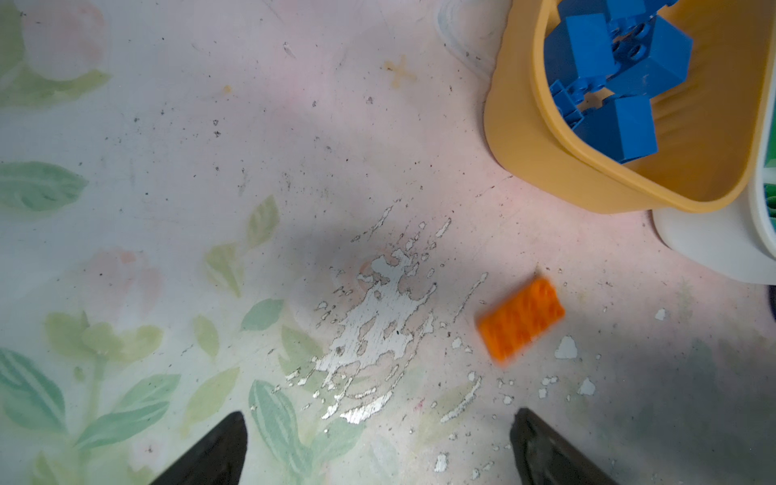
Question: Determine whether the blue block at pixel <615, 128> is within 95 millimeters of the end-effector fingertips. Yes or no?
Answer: no

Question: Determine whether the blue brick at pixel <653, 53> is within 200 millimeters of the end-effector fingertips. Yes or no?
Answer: no

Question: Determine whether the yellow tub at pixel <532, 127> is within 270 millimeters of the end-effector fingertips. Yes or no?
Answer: yes

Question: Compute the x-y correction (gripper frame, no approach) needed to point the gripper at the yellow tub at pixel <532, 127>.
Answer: right by 88 millimeters, up by 83 millimeters

